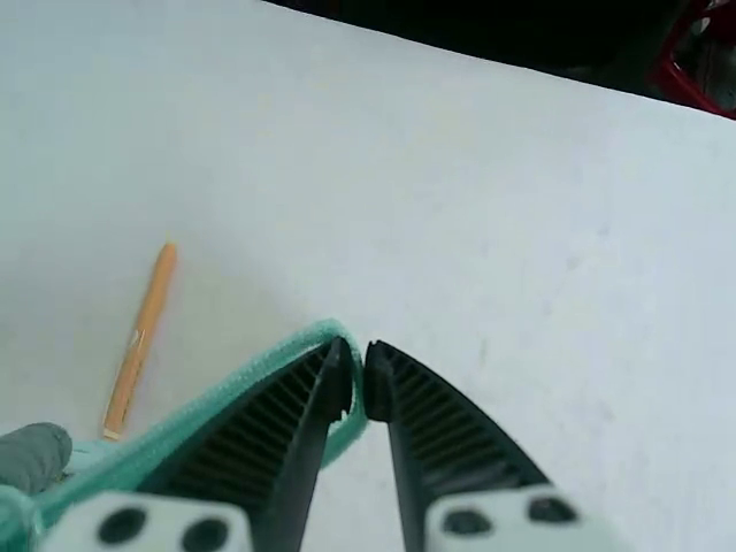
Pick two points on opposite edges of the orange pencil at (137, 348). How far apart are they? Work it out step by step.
True size ~ 12.8 cm
Edges: (107, 440), (172, 245)
Apparent size = sqrt((172 - 107)**2 + (440 - 245)**2) = 206 px
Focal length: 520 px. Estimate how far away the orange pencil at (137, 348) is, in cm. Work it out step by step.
Distance from the camera = focal length * true size / apparent size = 520 * 12.8 / 206 = 32.3 cm
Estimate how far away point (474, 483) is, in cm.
8.6
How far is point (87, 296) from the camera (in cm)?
34.9
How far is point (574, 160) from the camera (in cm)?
37.4
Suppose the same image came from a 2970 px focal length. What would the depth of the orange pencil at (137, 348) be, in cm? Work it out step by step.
Distance from the camera = focal length * true size / apparent size = 2970 * 12.8 / 206 = 184.5 cm
